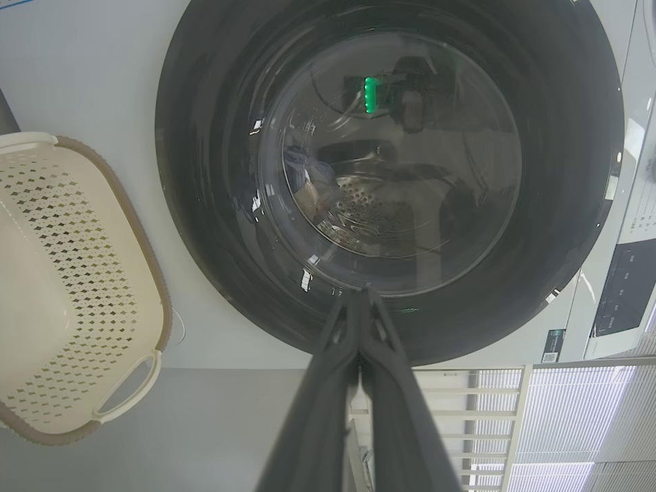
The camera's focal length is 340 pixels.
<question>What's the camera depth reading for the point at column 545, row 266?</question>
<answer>351 mm</answer>
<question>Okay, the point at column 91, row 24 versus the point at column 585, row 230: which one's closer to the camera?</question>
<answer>The point at column 585, row 230</answer>
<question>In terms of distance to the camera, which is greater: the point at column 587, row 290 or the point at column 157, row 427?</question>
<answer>The point at column 157, row 427</answer>
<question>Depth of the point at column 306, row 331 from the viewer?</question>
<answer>445 mm</answer>
